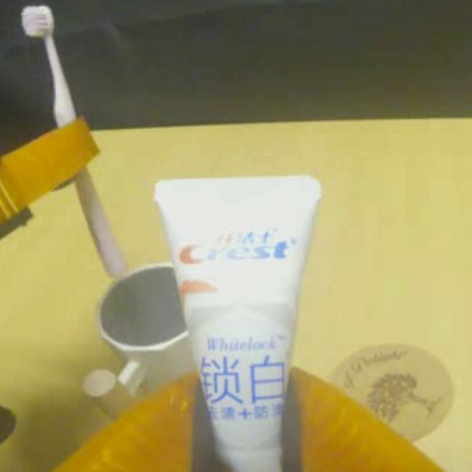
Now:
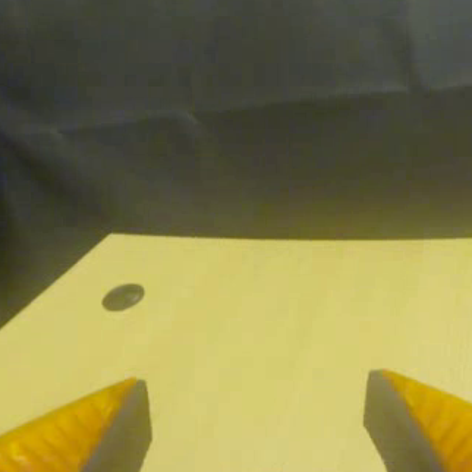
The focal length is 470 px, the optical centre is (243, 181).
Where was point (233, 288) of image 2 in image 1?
[147, 164]
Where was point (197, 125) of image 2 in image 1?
[116, 38]
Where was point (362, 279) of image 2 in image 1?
[248, 152]
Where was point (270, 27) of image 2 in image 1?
out of view
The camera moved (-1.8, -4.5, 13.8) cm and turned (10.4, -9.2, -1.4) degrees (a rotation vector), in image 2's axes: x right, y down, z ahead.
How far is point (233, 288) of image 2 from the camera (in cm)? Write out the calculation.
Same point in image 1: (147, 164)
Lens distortion: too large to triangulate
Depth ≈ 50.3 cm
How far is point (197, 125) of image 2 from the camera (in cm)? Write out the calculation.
Same point in image 1: (116, 38)
Lens distortion: too large to triangulate
Depth ≈ 62.1 cm
